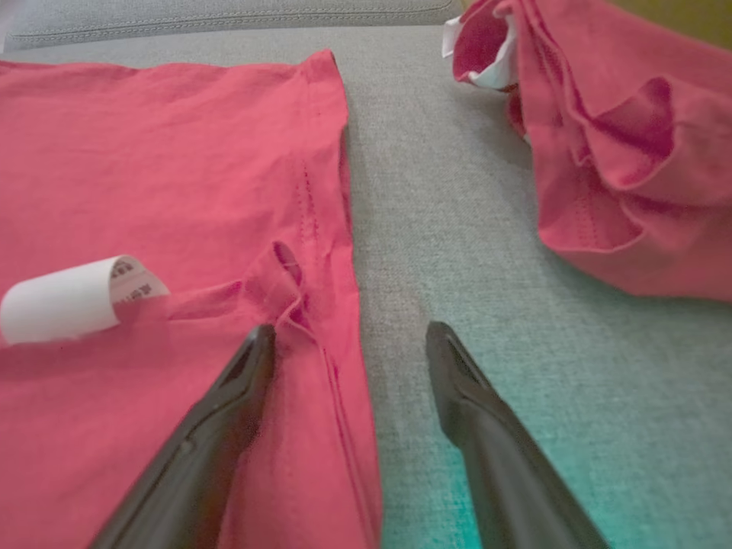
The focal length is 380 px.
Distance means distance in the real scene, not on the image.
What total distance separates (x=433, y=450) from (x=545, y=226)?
0.264ft

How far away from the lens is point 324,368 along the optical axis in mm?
93

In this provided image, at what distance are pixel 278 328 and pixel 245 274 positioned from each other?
2.0 cm

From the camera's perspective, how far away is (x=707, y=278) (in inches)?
4.19

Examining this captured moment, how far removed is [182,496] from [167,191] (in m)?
0.108

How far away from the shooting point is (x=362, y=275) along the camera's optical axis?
0.116 m

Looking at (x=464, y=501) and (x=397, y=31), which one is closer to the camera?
(x=464, y=501)

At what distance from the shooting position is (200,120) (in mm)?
162

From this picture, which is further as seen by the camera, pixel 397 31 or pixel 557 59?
pixel 397 31

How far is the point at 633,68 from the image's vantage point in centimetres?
11.2

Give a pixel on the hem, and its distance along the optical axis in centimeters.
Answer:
(344, 252), 11.5 centimeters

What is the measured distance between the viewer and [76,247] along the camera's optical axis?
0.372ft

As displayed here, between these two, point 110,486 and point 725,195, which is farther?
point 725,195

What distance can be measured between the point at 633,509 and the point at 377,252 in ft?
0.303

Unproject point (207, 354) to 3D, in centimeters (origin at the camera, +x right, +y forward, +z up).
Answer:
(-4.2, 9.5, -2.1)

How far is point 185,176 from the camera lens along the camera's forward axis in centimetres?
13.8

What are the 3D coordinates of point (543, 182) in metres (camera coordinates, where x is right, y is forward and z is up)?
(0.055, 0.122, 0.028)

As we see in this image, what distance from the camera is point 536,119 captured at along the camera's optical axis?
120mm
